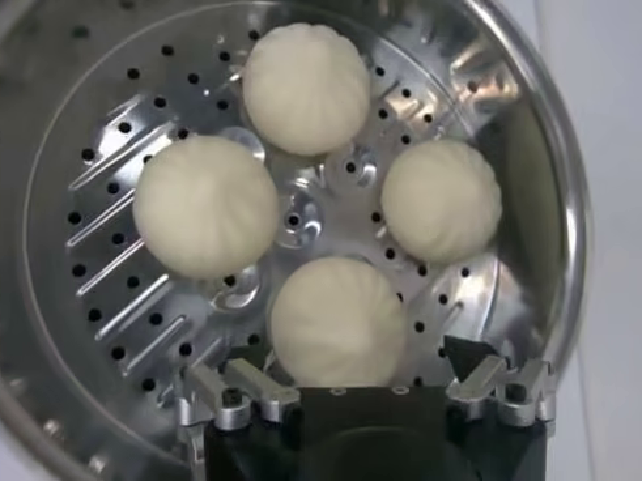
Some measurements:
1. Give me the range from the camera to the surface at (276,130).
24.1cm
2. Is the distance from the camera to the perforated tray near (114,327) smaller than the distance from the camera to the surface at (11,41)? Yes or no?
no
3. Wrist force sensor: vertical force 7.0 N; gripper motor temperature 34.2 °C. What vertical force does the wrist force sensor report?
The wrist force sensor reports a vertical force of 7.0 N.
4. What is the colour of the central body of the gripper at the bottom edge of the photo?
Black
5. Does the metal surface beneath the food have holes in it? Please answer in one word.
Yes
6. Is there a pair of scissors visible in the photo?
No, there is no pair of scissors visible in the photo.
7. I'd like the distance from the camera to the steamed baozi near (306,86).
22.9cm
